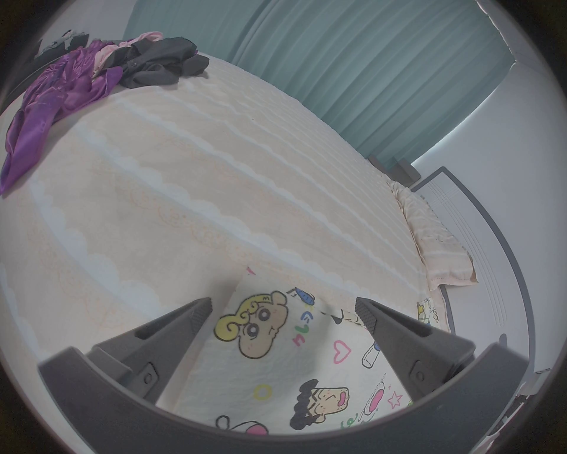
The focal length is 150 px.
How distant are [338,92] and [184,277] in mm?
1396

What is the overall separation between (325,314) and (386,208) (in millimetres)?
513

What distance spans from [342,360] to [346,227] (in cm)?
17.6

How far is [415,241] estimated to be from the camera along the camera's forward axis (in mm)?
519

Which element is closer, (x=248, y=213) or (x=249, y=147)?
(x=248, y=213)

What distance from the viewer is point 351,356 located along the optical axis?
10.8cm

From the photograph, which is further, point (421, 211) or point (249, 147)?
point (421, 211)

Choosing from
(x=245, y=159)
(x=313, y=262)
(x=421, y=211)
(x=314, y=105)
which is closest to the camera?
(x=313, y=262)

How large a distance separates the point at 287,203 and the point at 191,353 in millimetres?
159

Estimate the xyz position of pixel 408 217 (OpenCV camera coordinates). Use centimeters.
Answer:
(59.2, -4.2, 59.4)

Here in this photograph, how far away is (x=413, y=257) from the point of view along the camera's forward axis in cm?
40.2

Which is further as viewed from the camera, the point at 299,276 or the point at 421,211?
the point at 421,211

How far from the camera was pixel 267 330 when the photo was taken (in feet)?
0.30

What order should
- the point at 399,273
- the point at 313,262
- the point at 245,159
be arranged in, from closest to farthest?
the point at 313,262 → the point at 245,159 → the point at 399,273

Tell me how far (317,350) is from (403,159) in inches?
67.85

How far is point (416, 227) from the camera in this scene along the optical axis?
0.54 meters

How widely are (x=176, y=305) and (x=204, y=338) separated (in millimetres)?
25

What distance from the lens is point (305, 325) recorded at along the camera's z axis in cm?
10.4

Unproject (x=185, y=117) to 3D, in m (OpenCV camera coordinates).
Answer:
(-0.133, -0.150, 0.159)

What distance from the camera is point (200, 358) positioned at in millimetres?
63

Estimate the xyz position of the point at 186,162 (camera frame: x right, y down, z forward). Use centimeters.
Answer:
(-9.3, -6.2, 12.6)

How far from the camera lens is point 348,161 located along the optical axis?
1.678 feet

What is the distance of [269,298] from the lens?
0.10 meters
